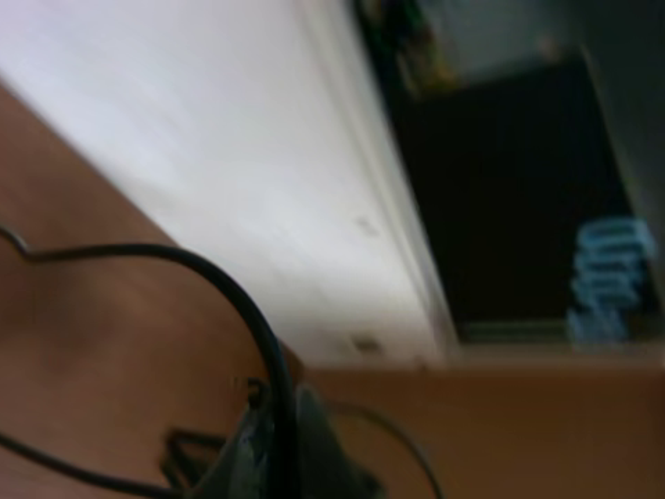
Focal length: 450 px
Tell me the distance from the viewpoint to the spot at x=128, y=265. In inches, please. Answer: 25.3
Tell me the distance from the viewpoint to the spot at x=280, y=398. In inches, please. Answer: 3.3
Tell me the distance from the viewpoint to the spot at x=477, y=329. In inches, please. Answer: 39.7
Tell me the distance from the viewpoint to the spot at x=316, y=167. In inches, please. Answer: 22.1
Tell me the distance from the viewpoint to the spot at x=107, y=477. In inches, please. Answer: 22.6
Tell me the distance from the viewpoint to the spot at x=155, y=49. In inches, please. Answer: 17.3
